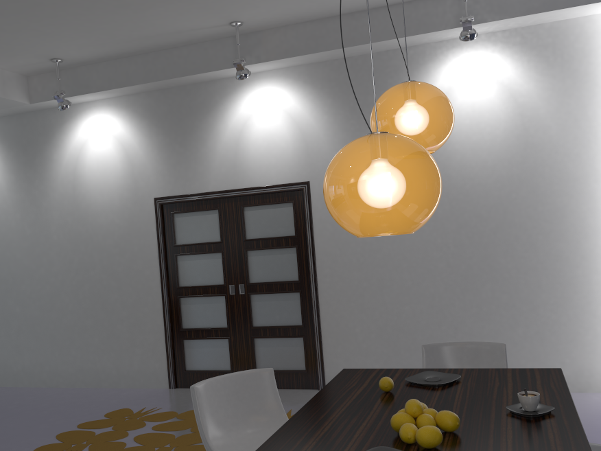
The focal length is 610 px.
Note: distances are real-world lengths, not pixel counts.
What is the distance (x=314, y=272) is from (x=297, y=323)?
563 mm

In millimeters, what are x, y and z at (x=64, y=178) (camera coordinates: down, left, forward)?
(-538, 2679, 6918)

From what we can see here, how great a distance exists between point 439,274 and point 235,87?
276 cm

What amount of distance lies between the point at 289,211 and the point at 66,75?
283 centimetres

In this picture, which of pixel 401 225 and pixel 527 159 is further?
pixel 527 159

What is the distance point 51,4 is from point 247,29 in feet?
5.71

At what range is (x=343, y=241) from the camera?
588cm

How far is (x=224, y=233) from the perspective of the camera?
6.31 m

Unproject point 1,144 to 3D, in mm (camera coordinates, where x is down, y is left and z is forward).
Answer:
(-957, 3544, 7205)

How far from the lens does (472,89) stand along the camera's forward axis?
5487mm

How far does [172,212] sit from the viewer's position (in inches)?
256

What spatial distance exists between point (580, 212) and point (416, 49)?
2.06 m

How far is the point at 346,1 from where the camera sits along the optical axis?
17.1 ft

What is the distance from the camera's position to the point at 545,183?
17.4 ft

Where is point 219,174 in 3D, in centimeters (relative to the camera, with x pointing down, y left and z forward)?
(-52, 83, 629)

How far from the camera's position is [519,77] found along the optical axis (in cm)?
536

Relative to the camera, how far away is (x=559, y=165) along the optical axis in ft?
17.3

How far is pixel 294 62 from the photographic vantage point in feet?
19.3

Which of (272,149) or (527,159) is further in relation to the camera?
(272,149)

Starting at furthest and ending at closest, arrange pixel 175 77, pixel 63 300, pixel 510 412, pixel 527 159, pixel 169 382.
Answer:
pixel 63 300, pixel 169 382, pixel 175 77, pixel 527 159, pixel 510 412

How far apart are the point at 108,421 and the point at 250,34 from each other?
3.82 metres

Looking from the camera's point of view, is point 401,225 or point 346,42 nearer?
point 401,225

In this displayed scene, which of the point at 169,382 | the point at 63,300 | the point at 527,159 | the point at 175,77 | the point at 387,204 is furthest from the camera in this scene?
the point at 63,300
